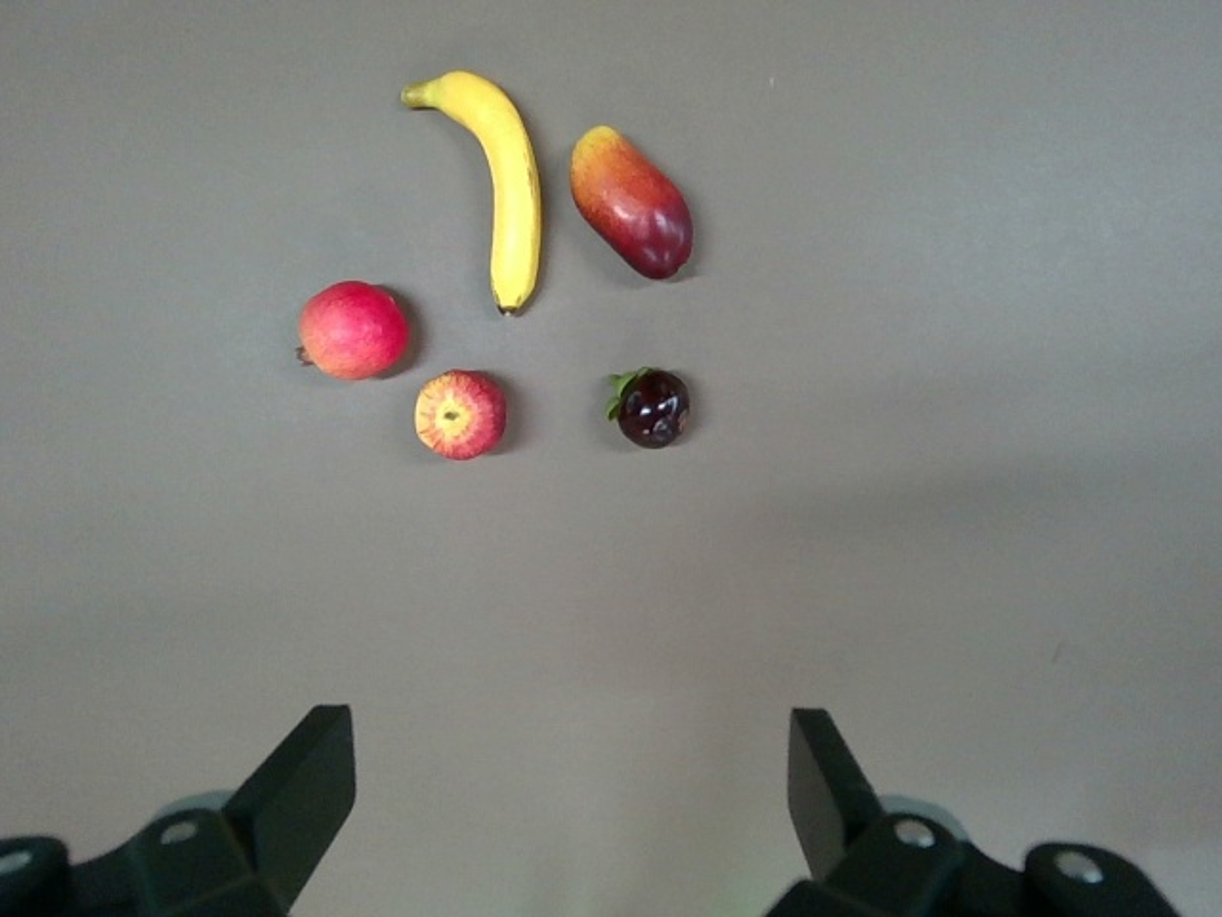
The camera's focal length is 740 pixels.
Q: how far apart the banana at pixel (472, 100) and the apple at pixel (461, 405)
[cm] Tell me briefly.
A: About 22.9 centimetres.
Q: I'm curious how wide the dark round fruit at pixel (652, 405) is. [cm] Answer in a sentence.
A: It's about 5.6 centimetres across.
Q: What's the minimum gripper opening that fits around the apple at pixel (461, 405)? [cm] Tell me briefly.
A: 6.8 centimetres wide.
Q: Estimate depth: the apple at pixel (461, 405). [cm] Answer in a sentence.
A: I'd say 55.9 centimetres.
